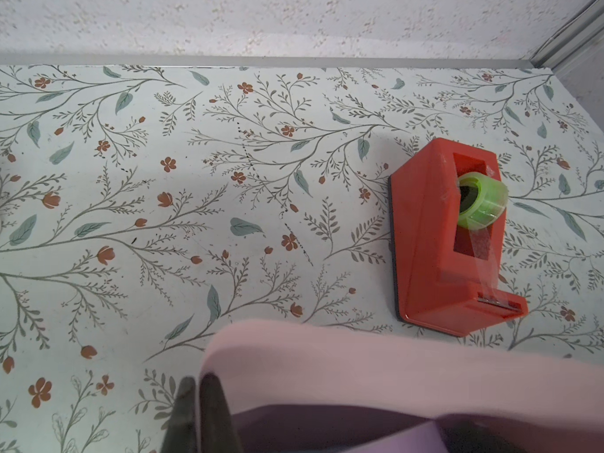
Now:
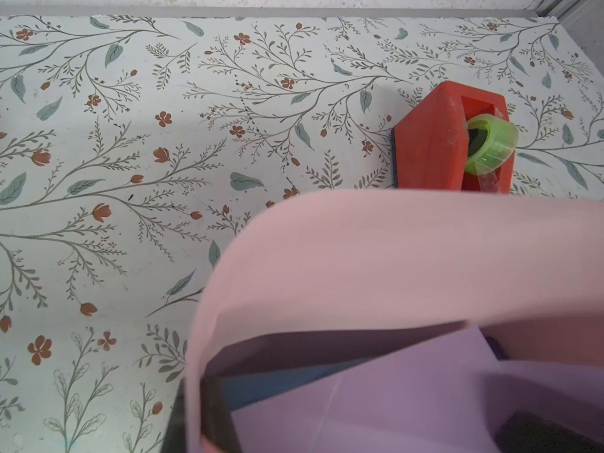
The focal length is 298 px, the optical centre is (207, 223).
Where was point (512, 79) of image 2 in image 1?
[508, 128]
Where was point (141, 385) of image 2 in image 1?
[136, 432]
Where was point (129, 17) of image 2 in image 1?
[139, 67]
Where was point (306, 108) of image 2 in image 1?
[305, 156]
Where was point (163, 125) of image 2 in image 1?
[167, 170]
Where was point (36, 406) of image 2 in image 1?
[34, 450]
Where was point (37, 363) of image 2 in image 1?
[36, 406]
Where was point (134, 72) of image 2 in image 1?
[142, 119]
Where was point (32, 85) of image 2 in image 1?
[46, 131]
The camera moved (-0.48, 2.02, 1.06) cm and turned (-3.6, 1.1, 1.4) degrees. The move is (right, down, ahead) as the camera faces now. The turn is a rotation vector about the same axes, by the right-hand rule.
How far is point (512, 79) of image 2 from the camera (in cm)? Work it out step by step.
In image 1: (508, 128)
Lens distortion: small, but non-square pixels can throw off triangulation
Estimated depth: about 36.7 cm
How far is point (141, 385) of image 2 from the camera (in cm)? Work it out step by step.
In image 1: (136, 432)
Lens distortion: small, but non-square pixels can throw off triangulation
Estimated depth: about 20.4 cm
